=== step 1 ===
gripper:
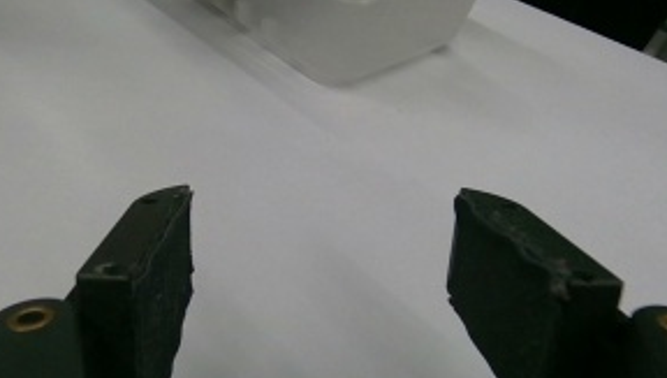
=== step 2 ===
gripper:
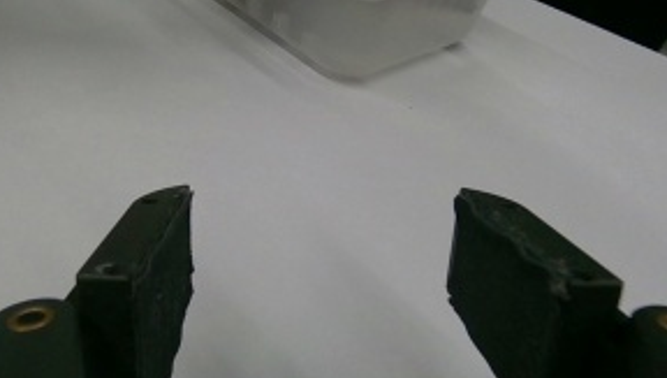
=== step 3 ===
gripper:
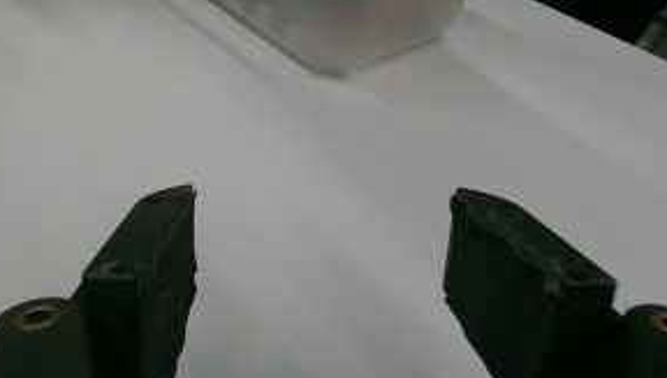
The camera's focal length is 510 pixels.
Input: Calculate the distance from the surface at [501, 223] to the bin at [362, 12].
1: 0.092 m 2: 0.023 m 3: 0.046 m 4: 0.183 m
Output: 4: 0.183 m
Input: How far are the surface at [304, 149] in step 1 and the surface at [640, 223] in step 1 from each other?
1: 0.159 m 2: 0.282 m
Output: 1: 0.159 m
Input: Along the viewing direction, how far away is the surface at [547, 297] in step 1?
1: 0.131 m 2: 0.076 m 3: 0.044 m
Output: 2: 0.076 m
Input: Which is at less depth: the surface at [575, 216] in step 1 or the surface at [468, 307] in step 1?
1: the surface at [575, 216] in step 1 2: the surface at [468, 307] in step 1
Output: 2: the surface at [468, 307] in step 1
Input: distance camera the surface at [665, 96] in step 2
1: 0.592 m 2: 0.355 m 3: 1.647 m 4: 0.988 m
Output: 2: 0.355 m
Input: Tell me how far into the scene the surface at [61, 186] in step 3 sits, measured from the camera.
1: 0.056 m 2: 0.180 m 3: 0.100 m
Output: 2: 0.180 m
